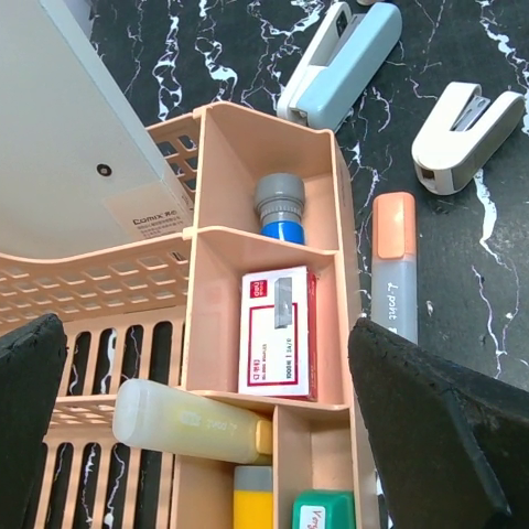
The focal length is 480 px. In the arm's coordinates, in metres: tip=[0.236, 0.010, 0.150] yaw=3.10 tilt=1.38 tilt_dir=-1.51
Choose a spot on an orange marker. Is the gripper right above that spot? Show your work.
Orange marker: at (395, 313)
Spot straight below the gripper: (300, 390)
Gap right in the picture ≈ 0.046 m
Gap up in the picture ≈ 0.041 m
Picture right, in the arm's axes = (cos(yaw), sin(yaw)) = (cos(3.10), sin(3.10)) = (-0.999, 0.042)
Picture up, in the arm's axes = (-sin(yaw), cos(yaw)) = (-0.042, -0.999)
Move = gap right * picture right + gap up * picture up = 0.046 * (-0.999, 0.042) + 0.041 * (-0.042, -0.999) = (-0.048, -0.039) m
Target = tip + move = (0.236, 0.010) + (-0.048, -0.039) = (0.188, -0.029) m
Distance to move = sqrt((-0.048)^2 + (-0.039)^2) = 0.062 m
Lined up (within 0.02 m)? 0.062 >= 0.02, so no
